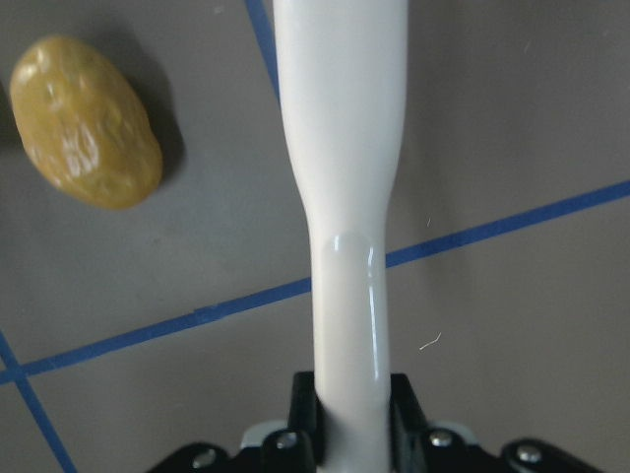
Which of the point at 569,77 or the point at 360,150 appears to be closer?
the point at 360,150

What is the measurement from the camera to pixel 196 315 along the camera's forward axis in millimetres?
301

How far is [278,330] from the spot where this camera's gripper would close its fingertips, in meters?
0.15

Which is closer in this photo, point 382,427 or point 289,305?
point 382,427

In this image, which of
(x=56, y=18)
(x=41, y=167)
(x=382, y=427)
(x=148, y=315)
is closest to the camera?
(x=382, y=427)

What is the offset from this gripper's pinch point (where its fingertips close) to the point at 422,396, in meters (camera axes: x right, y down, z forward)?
(0.061, 0.051, 0.154)

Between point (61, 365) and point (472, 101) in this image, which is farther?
point (61, 365)

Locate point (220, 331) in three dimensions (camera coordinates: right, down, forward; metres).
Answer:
(-0.064, 0.062, 0.304)

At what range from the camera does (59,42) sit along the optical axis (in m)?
0.21

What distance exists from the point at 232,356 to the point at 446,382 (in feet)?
0.48

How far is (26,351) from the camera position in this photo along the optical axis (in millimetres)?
310

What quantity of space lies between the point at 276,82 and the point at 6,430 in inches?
12.20

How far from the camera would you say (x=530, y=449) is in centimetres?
10.5

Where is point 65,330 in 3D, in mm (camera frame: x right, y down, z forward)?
(-168, 62, 305)

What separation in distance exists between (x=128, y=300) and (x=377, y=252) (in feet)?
0.71

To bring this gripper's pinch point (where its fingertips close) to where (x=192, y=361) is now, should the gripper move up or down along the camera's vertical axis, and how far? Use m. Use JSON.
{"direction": "down", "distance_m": 0.026}

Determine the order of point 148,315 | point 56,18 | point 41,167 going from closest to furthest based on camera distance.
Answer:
1. point 41,167
2. point 56,18
3. point 148,315

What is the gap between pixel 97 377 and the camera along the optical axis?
31.4 cm

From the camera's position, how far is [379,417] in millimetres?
136

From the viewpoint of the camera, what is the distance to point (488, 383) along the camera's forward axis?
31.2 centimetres

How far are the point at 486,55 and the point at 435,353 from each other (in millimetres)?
187

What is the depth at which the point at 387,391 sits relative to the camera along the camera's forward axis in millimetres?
138

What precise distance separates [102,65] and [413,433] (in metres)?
0.21

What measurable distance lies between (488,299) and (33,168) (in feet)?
0.97

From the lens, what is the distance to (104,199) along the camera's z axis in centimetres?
24.0

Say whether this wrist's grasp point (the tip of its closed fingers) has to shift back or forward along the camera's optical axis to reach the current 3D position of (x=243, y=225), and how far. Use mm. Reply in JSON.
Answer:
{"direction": "forward", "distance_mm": 124}

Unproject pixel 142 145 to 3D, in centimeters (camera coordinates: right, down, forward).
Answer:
(-9.0, -4.8, 23.7)
